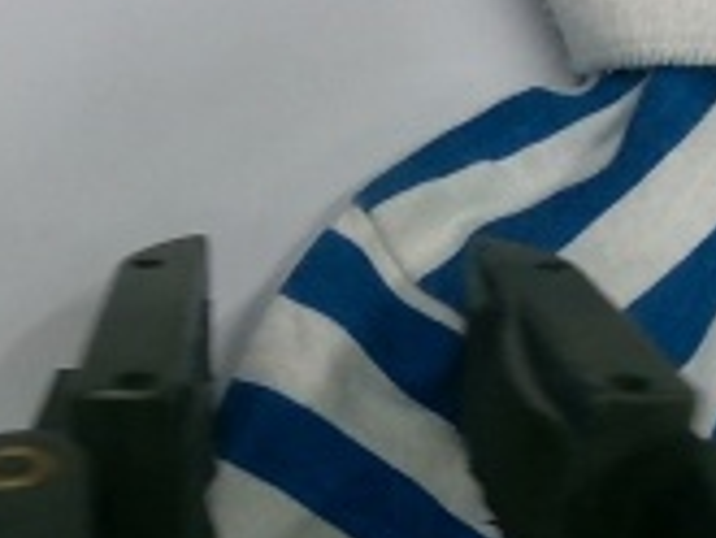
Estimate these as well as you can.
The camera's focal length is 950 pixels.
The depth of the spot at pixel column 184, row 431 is 79 millimeters.
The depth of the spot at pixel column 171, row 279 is 94 millimeters.
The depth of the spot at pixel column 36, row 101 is 121 millimeters.
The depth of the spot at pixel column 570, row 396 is 84 millimeters.
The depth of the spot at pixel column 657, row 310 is 127 millimeters.
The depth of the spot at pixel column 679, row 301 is 129 millimeters.
